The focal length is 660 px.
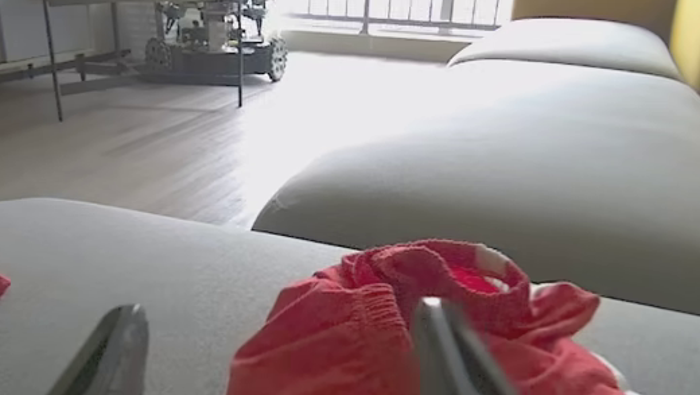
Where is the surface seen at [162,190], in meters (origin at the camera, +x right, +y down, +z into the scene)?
(-0.513, -0.019, 1.779)

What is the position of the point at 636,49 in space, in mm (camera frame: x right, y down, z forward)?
(773, -397, 1954)

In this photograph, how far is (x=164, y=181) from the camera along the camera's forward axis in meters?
1.868

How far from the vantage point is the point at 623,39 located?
2095 mm

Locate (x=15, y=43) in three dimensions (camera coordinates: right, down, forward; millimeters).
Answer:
(-1353, -626, 2616)

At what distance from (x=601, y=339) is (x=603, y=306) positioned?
6.3 centimetres

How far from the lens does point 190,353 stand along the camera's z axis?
0.371 meters

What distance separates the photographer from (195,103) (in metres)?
2.791

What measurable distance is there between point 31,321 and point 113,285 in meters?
0.066

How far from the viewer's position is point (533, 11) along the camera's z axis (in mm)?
2906

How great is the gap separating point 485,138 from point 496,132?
0.126 ft

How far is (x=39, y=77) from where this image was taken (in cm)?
317.2

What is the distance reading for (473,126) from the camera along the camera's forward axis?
39.38 inches

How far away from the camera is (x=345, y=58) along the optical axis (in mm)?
4062

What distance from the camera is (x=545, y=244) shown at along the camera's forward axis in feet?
2.222

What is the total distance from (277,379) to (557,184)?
56.5cm
